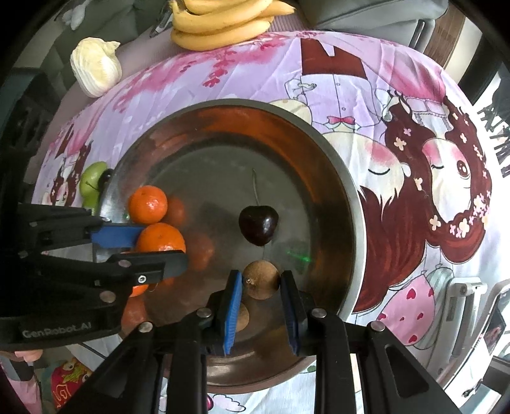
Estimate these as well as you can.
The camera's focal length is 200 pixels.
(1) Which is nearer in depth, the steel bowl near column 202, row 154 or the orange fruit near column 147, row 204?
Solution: The orange fruit
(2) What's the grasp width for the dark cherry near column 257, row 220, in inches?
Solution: 1in
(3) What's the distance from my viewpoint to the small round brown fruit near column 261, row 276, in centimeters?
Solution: 12cm
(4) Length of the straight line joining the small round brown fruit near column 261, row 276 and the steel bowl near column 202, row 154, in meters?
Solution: 0.12m
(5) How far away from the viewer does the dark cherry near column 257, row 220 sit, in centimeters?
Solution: 13cm
